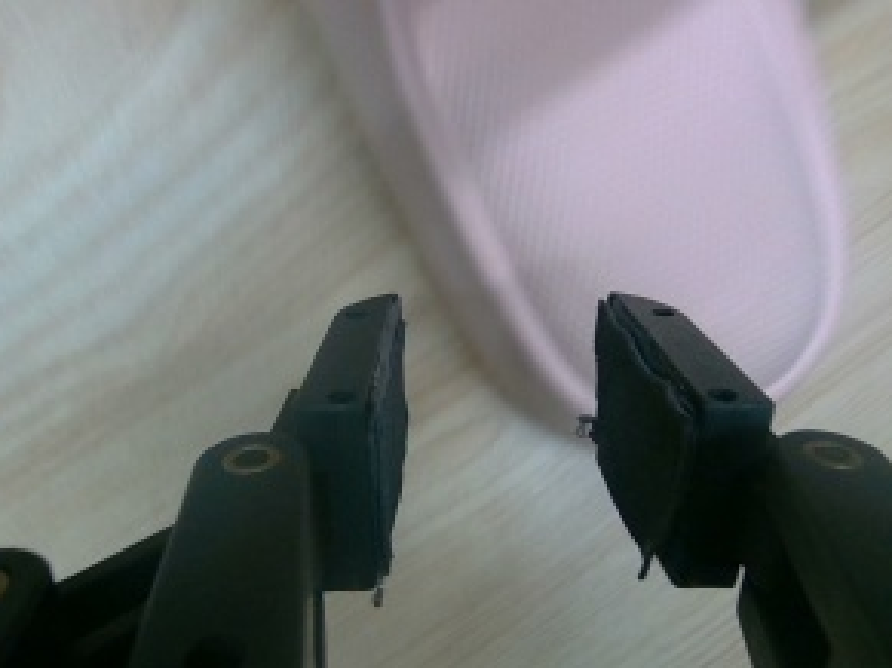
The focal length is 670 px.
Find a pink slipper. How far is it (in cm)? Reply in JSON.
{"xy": [602, 130], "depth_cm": 16.3}
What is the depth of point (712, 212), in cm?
16.6
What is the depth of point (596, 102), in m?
0.16
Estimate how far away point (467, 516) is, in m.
0.16
